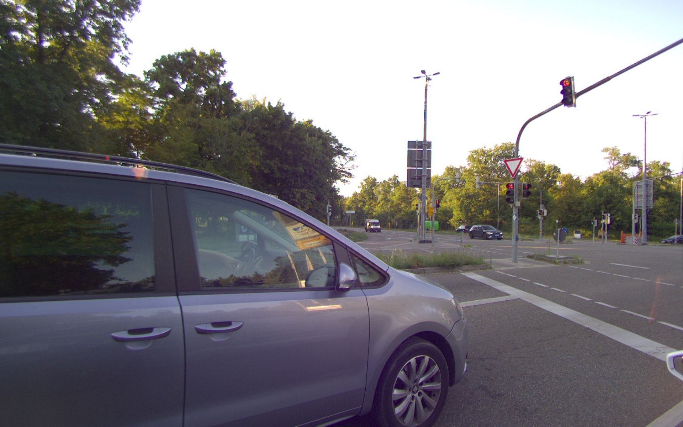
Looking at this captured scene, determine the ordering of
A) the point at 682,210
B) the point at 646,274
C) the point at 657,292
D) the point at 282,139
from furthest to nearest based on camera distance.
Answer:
the point at 682,210, the point at 282,139, the point at 646,274, the point at 657,292

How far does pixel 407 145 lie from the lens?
32.1m

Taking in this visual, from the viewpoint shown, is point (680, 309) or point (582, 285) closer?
point (680, 309)

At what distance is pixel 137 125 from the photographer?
44.8 m

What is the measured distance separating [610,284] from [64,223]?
1045cm

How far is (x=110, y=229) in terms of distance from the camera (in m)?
1.59

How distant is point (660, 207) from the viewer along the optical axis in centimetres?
6160

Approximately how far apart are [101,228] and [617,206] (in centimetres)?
7142

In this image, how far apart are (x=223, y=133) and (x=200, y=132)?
445cm

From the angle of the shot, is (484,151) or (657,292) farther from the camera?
(484,151)

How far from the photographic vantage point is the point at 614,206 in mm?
56229

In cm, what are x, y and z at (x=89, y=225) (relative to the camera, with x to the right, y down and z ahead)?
(-112, 4, 153)

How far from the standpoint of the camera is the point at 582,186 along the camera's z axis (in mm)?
68050

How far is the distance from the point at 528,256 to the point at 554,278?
6575mm

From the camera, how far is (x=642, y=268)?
11812 mm

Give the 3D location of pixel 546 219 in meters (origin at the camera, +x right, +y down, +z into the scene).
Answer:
(37.26, 0.66, 64.47)

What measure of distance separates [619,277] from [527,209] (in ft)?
219

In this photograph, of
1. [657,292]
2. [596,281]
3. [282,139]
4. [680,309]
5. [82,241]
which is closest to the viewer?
[82,241]

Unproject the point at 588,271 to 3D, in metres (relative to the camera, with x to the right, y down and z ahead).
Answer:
(7.41, 1.62, 10.60)

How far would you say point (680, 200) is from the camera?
6250cm

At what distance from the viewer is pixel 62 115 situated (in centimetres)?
1760

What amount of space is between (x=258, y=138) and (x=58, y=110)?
17.5 meters

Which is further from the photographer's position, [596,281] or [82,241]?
[596,281]
